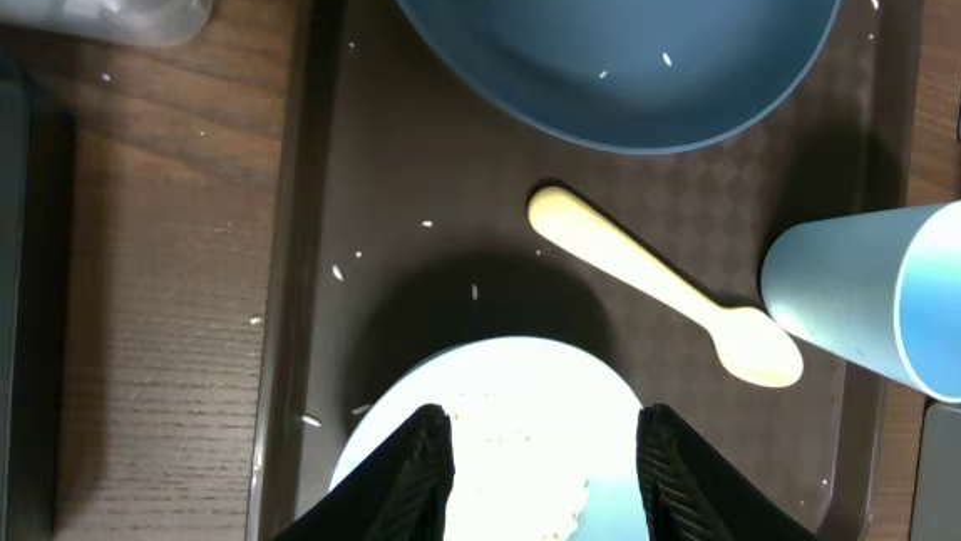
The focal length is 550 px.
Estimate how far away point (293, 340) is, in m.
0.205
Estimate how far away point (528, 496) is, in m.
0.225
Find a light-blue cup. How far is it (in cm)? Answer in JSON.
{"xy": [898, 287], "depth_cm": 19.2}
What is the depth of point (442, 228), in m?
0.223
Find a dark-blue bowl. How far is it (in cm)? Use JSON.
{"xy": [638, 41], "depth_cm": 24.5}
